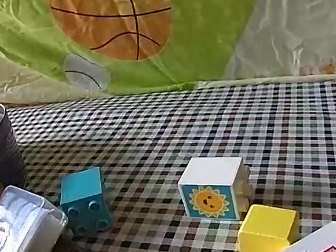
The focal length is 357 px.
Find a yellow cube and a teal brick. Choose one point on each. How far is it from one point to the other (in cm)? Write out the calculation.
Yellow cube: at (268, 228), depth ≈ 19.0 cm
Teal brick: at (87, 196), depth ≈ 23.2 cm
Gap across the image ≈ 11.6 cm
Depth gap = 23.2 - 19.0 = 4.2 cm
Distance = sqrt(gap across the image^2 + depth gap^2) = sqrt(11.6^2 + 4.2^2) = 12.3 cm
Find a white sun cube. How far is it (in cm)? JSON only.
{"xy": [213, 193], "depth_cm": 23.0}
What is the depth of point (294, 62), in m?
0.425
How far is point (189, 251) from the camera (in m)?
0.220
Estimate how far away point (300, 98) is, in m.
0.399
